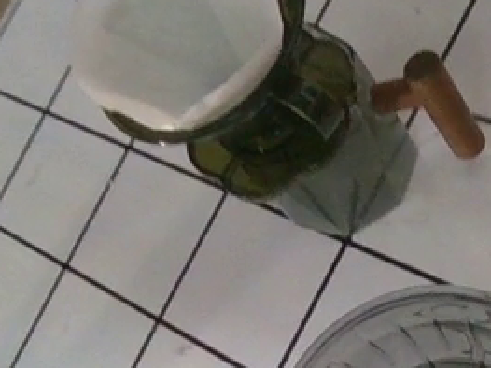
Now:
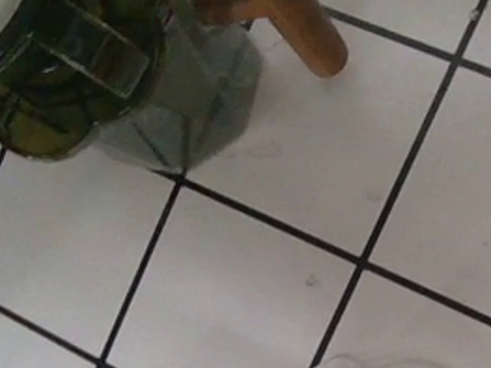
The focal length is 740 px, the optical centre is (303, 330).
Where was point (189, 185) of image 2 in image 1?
[353, 245]
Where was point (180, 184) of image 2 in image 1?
[346, 244]
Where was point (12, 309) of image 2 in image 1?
[205, 341]
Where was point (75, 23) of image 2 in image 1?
[299, 86]
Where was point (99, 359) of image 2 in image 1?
out of view
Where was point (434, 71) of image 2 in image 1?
out of view
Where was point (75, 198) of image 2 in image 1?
[263, 256]
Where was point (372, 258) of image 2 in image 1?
out of view
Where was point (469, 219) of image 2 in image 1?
out of view
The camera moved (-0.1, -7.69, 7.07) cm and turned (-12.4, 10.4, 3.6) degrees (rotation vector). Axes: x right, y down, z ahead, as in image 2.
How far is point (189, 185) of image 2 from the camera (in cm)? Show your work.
Match in image 1: (353, 245)
Lens distortion: small
With the camera's turn undone = (353, 245) rotated by (12.4, -10.4, -3.6) degrees = (206, 76)
Parallax in y = 76 - 185 = -109 px
Pixels from centre = 76 - 330 = -254 px
Depth = (focal length * move down - pixels from centre * move ahead) / parallax = (740 * (-7.69) - (-254) * 7.07) / (-109) = (-5690.6 - (-1795.78)) / (-109) = -3894.82 / (-109) = 35.7 cm
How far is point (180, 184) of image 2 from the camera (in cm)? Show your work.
Match in image 1: (346, 244)
Lens distortion: small
With the camera's turn undone = (346, 244) rotated by (12.4, -10.4, -3.6) degrees = (198, 75)
Parallax in y = 75 - 184 = -109 px
Pixels from centre = 75 - 330 = -255 px
Depth = (focal length * move down - pixels from centre * move ahead) / parallax = (740 * (-7.69) - (-255) * 7.07) / (-109) = (-5690.6 - (-1802.85)) / (-109) = -3887.75 / (-109) = 35.7 cm
